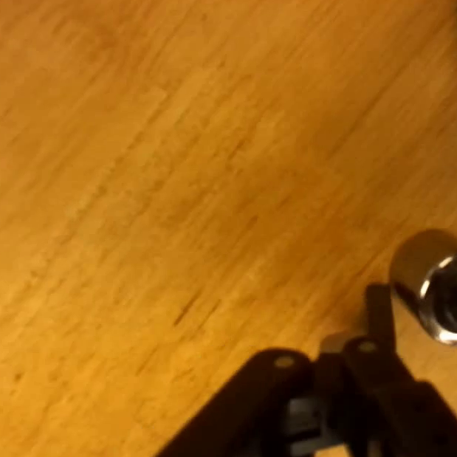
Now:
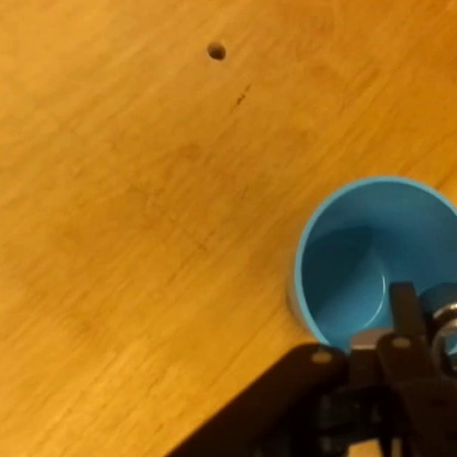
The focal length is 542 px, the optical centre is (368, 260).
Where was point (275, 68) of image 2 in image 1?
out of view
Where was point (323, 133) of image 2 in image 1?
out of view
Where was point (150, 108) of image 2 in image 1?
out of view
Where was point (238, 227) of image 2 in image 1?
out of view
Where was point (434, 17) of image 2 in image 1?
out of view
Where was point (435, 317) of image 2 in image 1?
moved
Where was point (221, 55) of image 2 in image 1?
out of view
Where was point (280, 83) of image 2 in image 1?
out of view
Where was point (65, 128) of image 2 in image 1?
out of view
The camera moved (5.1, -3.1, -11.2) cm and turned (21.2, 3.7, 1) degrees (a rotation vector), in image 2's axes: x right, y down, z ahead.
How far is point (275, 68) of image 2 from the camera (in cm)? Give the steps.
Match in image 1: out of view, so can't triangulate
Depth by eye ≈ 28.4 cm
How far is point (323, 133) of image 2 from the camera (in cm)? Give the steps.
Match in image 1: out of view, so can't triangulate
Depth by eye ≈ 28.9 cm
